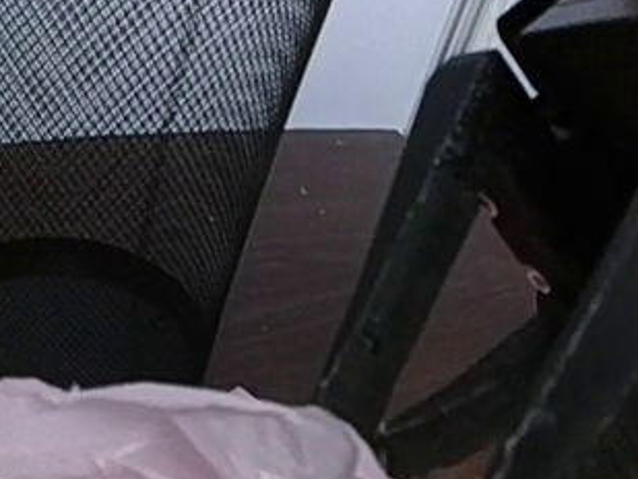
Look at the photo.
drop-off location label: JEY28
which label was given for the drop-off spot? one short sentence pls The drop-off label is JEY28.
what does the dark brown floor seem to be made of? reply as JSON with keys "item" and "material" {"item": "floor", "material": "wood or wood-look laminate"}
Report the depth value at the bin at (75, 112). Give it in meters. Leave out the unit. 0.227
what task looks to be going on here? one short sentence Possibly putting a liner in or taking it out of a bin, but one frame doesn't make it certain.
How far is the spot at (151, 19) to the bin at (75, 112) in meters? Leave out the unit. 0.042
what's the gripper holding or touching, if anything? can't tell, no clear grasp visible
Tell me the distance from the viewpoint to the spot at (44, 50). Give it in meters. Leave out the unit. 0.208
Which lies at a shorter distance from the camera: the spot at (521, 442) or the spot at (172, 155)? spot at (521, 442)
